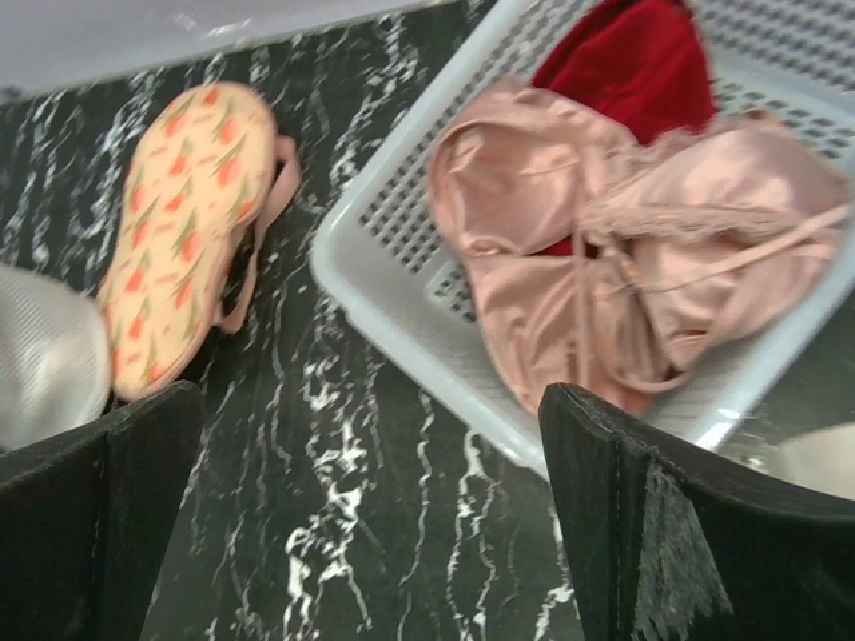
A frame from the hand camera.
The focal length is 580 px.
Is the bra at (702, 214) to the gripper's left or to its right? Right
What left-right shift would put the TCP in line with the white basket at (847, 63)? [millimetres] Right 293 millimetres
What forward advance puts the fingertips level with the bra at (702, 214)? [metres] 0.148 metres
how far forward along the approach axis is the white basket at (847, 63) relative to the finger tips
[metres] 0.269 metres
